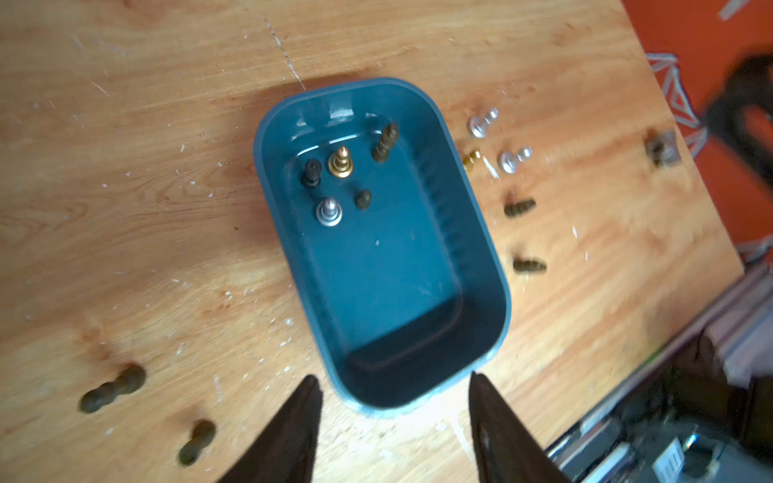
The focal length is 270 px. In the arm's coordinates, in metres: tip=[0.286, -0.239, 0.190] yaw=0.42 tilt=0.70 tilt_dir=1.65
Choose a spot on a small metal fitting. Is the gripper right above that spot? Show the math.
Small metal fitting: at (328, 208)
Where the gripper would land: (341, 325)
Gap right in the image: about -0.017 m
Gap up in the image: about 0.102 m
Image right, in the arm's axes = (cos(yaw), sin(yaw)) = (cos(0.42), sin(0.42)) = (0.913, 0.408)
Image up, in the arm's axes = (-sin(yaw), cos(yaw)) = (-0.408, 0.913)
Move = gap right * image right + gap up * image up = -0.017 * (0.913, 0.408) + 0.102 * (-0.408, 0.913) = (-0.057, 0.086) m
Target = tip + move = (0.286, -0.239) + (-0.057, 0.086) = (0.229, -0.153) m
Length of the move = sqrt((-0.057)^2 + 0.086^2) = 0.103 m
Lined up (within 0.02 m)? 0.103 >= 0.02, so no
